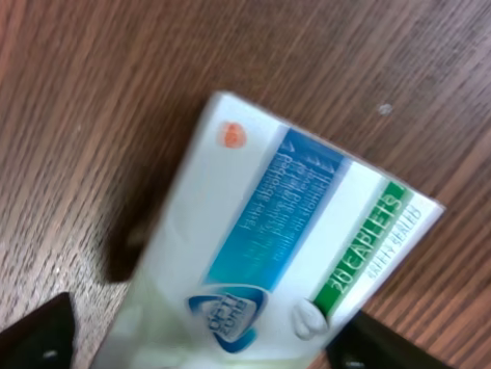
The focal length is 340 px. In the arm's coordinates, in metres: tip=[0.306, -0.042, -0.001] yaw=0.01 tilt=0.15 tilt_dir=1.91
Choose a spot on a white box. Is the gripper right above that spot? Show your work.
White box: pixel (272, 249)
Where the gripper would land: (205, 309)
Gap right in the picture: about 0.015 m
Gap up in the picture: about 0.026 m
Picture right, in the arm's axes = (cos(yaw), sin(yaw)) = (cos(0.01), sin(0.01)) = (1.000, 0.010)
Picture up, in the arm's axes = (-sin(yaw), cos(yaw)) = (-0.010, 1.000)
Move = gap right * picture right + gap up * picture up = 0.015 * (1.000, 0.010) + 0.026 * (-0.010, 1.000) = (0.015, 0.026) m
New position = tip + move = (0.306, -0.042) + (0.015, 0.026) = (0.321, -0.016) m
Distance to move = sqrt(0.015^2 + 0.026^2) = 0.030 m
Lined up (within 0.02 m)? 0.030 >= 0.02, so no
